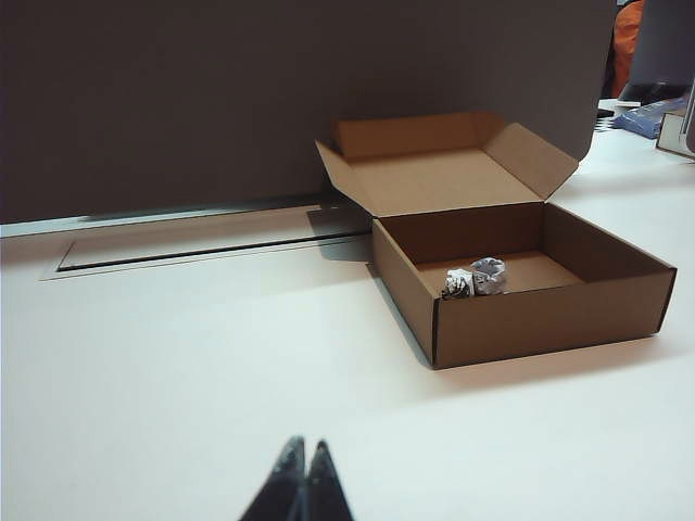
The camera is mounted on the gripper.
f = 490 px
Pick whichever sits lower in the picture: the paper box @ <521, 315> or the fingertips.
The fingertips

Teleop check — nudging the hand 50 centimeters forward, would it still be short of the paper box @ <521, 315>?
No

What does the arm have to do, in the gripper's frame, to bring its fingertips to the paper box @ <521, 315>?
Right: 133 millimeters, then down: 140 millimeters, then forward: 247 millimeters

